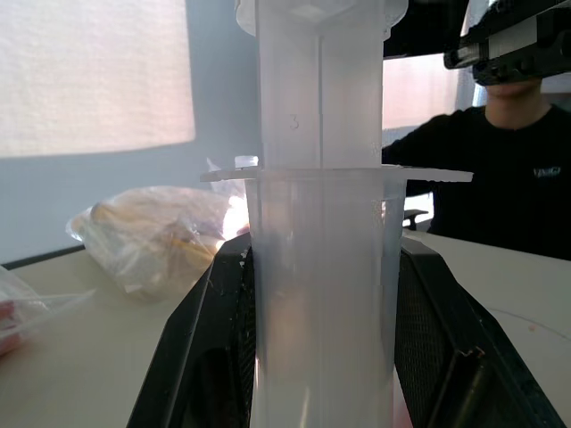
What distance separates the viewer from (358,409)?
8.5 centimetres

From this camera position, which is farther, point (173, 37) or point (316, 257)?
point (173, 37)

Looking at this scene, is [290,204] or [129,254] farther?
[129,254]

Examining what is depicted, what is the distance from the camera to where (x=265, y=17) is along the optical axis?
0.078m

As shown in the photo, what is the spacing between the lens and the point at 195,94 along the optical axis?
0.937 meters

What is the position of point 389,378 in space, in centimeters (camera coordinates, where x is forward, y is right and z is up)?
(8.6, 2.6, -4.0)

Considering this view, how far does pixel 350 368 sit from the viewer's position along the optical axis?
8.3 cm

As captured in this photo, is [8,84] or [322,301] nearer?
[322,301]

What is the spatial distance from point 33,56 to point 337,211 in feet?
2.714

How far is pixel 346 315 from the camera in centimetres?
7.9

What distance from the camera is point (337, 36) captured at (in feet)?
0.249

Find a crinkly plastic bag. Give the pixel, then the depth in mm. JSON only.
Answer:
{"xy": [153, 234], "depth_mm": 468}

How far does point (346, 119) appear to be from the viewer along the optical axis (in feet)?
0.256

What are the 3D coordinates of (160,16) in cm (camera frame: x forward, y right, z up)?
(80.5, -28.9, 46.9)

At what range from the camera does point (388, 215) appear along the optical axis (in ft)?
0.251

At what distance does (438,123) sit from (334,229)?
3.040 ft

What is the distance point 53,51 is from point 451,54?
0.803 m
